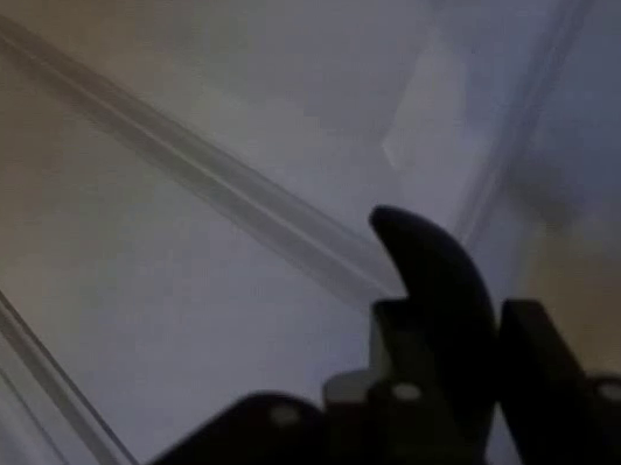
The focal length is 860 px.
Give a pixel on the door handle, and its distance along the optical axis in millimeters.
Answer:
[425, 251], 173 millimeters

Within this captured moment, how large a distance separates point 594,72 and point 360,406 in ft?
0.437

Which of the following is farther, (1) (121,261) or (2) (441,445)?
(1) (121,261)

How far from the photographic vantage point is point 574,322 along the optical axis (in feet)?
0.710

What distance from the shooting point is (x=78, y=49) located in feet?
1.400

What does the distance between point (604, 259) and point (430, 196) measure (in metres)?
0.059

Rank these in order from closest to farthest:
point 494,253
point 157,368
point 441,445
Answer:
point 441,445 → point 494,253 → point 157,368

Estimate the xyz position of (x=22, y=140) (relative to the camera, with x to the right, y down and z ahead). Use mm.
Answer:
(-151, -48, 453)

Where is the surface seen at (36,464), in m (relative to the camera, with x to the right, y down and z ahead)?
(-0.118, 0.101, 0.364)

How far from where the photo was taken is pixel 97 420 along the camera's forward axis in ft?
1.167

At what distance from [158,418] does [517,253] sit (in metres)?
0.166

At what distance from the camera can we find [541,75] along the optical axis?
0.235 metres

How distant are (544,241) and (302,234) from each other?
0.301ft

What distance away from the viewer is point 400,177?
0.869 ft

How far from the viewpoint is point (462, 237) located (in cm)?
24.5

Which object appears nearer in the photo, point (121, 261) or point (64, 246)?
point (121, 261)

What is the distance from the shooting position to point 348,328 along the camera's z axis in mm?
269

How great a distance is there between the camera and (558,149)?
0.228m
